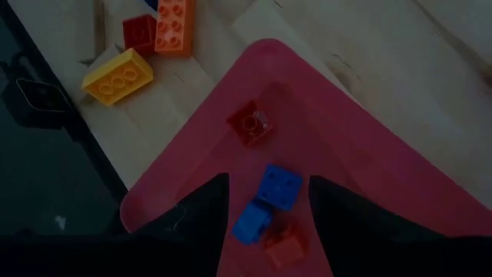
Operator: Taking the gripper as zero, is the yellow brick at (125, 73)'s sideways error toward the camera's left or right?
A. right
B. left
Robot: B
Operator: If you traced a finger across the picture starting from its right side, would it hit the small blue block at (280, 185) after the yellow brick at (125, 73)?
A. no
B. yes
Robot: A
Operator: Which has less clearance from the photo's top edge, the small blue block at (280, 185) or the yellow brick at (125, 73)?
A. the small blue block
B. the yellow brick
Robot: B
Operator: Suppose the left side of the image were blacked out. Would the part of the red tray at (328, 141) be hidden?
A. yes
B. no
Robot: B
Operator: If the wrist camera were remounted upside down, on which side of the gripper would the small red block at (139, 26) show up in its photos, right or left?
A. left
B. right
Robot: B
Operator: Relative to the red tray at (328, 141), is the camera's pointing error a leftward one?
A. no
B. yes
Robot: B
